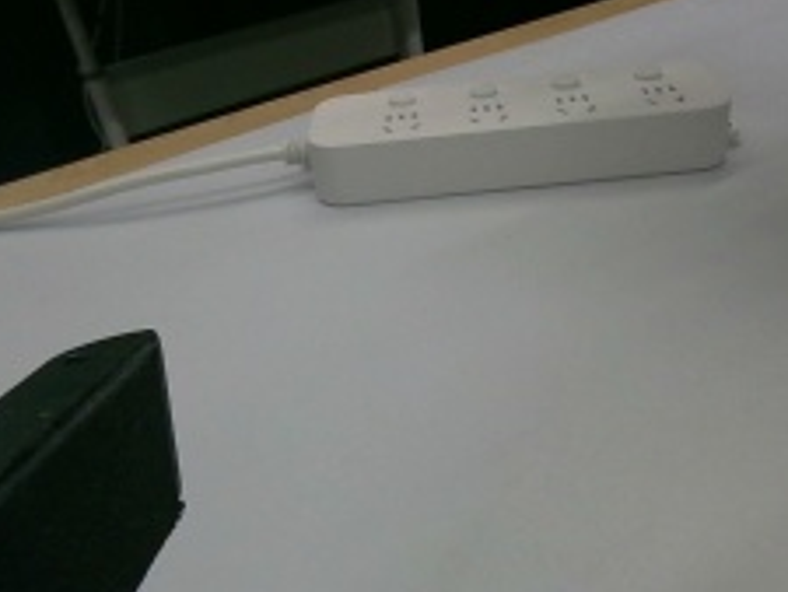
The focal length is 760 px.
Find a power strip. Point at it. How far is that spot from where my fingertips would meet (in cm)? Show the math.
Where the fingertips would meet: pixel (509, 416), depth ≈ 11.2 cm
Power strip: pixel (579, 127), depth ≈ 35.7 cm
Forward = object depth - fingertip depth = 35.7 - 11.2 = 24.5 cm
Right of the fingertips ≈ 5.5 cm
Down from the fingertips ≈ -13.1 cm
Distance = sqrt(forward^2 + right^2 + down^2) = sqrt(24.5^2 + 5.5^2 + (-13.1)^2) = 28.3 cm
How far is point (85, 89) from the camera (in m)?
1.605
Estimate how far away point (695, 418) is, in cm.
24.4
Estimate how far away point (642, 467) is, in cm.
23.0
